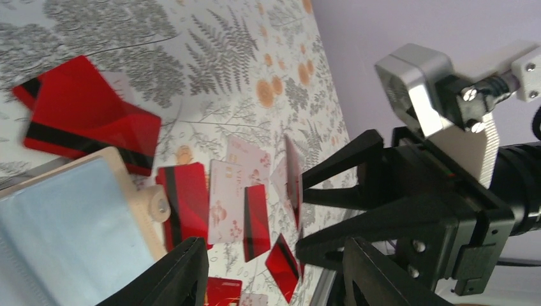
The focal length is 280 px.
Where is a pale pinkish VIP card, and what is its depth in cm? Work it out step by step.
Location: (228, 176)
Opposite edges: (225, 242), (228, 162)
Size in the image = √((228 - 225)² + (242 - 162)²) = 80 px
Actual size ≈ 8.6 cm
Distance from the camera = focal length × actual size / size in the image = 280 × 8.6 / 80 = 30.1 cm
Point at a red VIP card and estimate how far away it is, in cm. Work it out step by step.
Location: (256, 218)
Opposite edges: (252, 186), (257, 256)
Size in the image = √((257 - 252)² + (256 - 186)²) = 70 px
Actual size ≈ 8.5 cm
Distance from the camera = focal length × actual size / size in the image = 280 × 8.5 / 70 = 34.0 cm
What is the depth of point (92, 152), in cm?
19.2
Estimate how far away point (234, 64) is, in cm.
34.3
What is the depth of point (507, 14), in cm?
50.3
